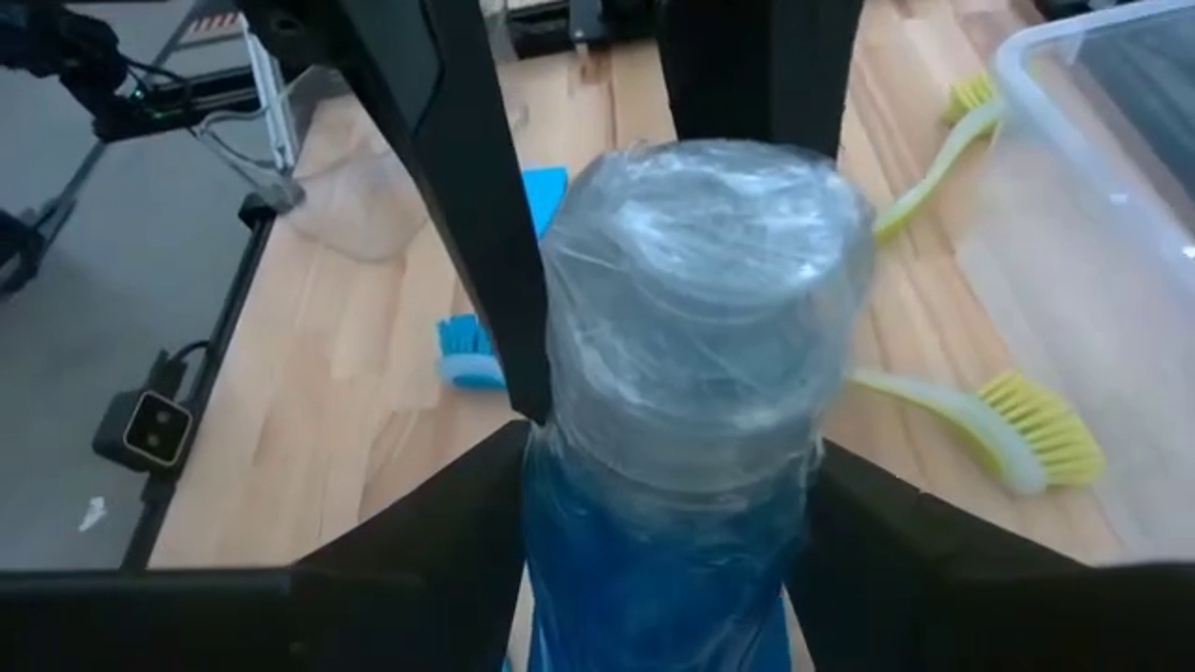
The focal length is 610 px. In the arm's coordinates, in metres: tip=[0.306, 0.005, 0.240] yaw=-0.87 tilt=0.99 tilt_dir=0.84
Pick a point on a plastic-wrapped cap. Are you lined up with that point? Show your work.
Plastic-wrapped cap: at (706, 243)
Spot straight below the gripper: (650, 442)
Error right in the picture ≈ 0.013 m
Error up in the picture ≈ 0.002 m
Picture right, in the arm's axes = (cos(yaw), sin(yaw)) = (cos(-0.87), sin(-0.87)) = (0.645, -0.764)
Picture up, in the arm's axes = (-sin(yaw), cos(yaw)) = (0.764, 0.645)
Move = error right × picture right + error up × picture up = 0.013 × (0.645, -0.764) + 0.002 × (0.764, 0.645) = (0.010, -0.009) m
Goal = tip + move = (0.306, 0.005) + (0.010, -0.009) = (0.316, -0.004) m
Length of the move = √(0.010² + (-0.009)²) = 0.013 m
Lined up (within 0.02 m)? 0.013 < 0.02, so yes
